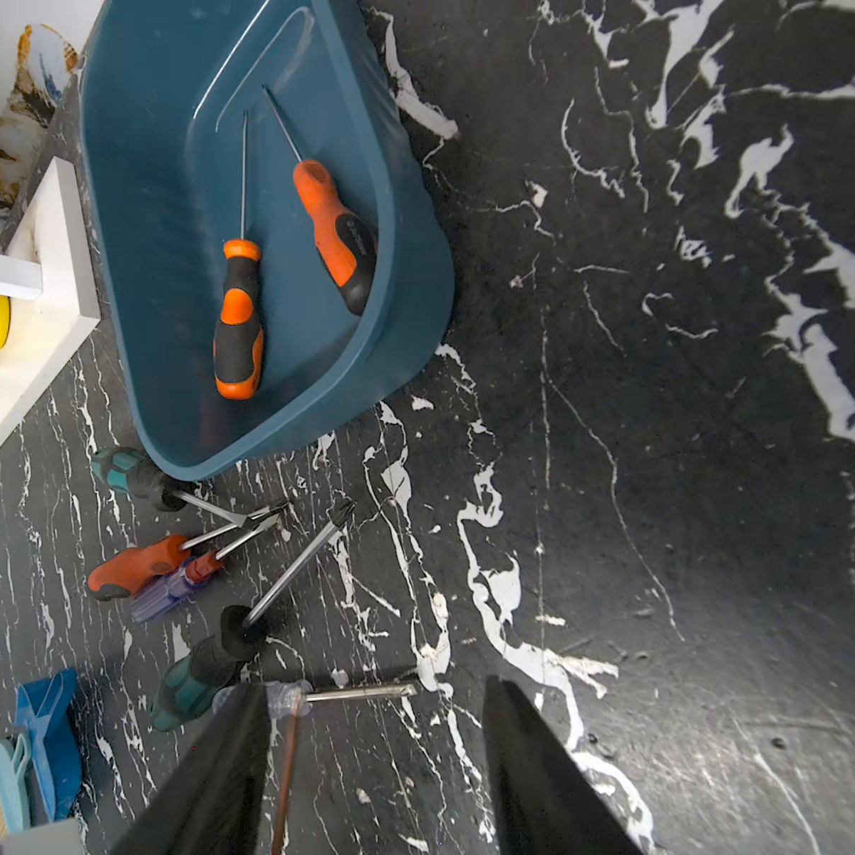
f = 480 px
Break down the path from the hand to the screwdriver at 347,244 into its three gripper-frame parts. Measure in centimeters. Round it. Count left and up and forward as positive.
(+1, +6, +15)
Which way is the teal storage box at 185,63 from the fingertips, left or right, and how far? Measure in centimeters. Round it. Use signs: + is left.
+12
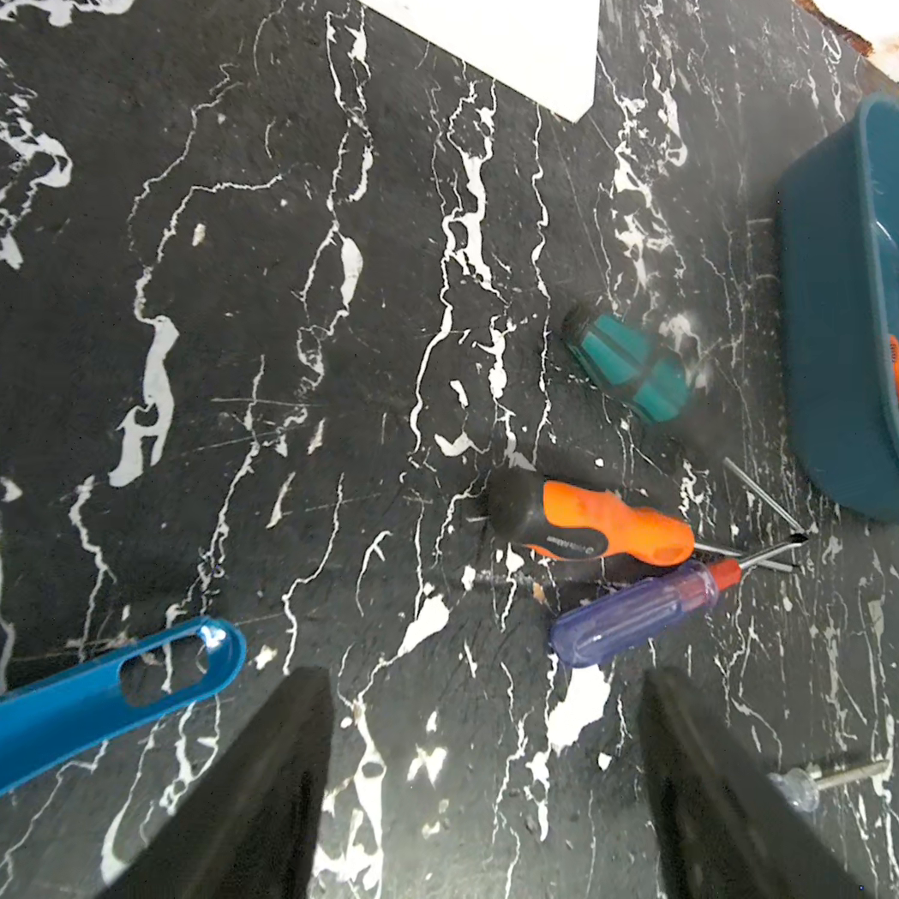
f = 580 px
Which way is the screwdriver at 620,622 from the fingertips, left or right, and how far? Measure in centimeters. Round it. Positive means left.
-5
